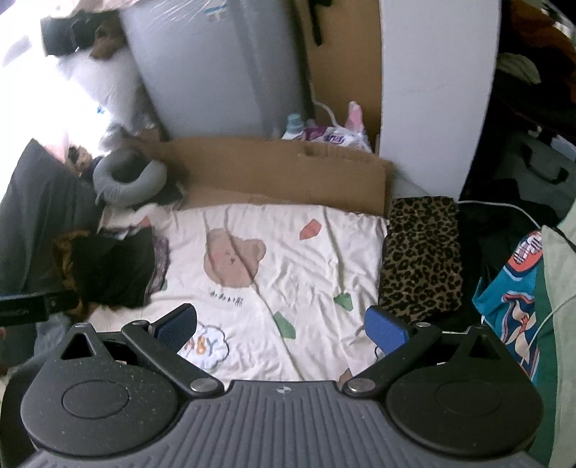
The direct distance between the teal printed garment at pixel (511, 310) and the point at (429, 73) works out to 50.2cm.
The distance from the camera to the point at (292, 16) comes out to 63.2cm.
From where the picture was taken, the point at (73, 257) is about 65.3cm away.
